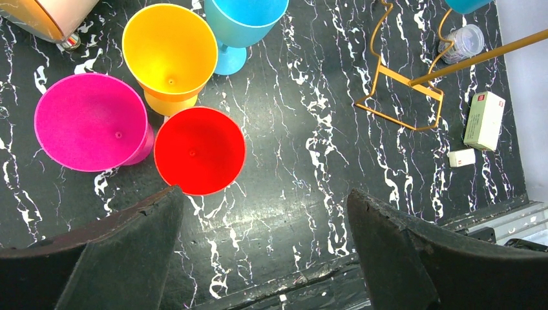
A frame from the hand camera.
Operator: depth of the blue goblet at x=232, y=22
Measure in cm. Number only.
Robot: 27.0
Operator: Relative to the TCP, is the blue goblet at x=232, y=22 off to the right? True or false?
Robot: False
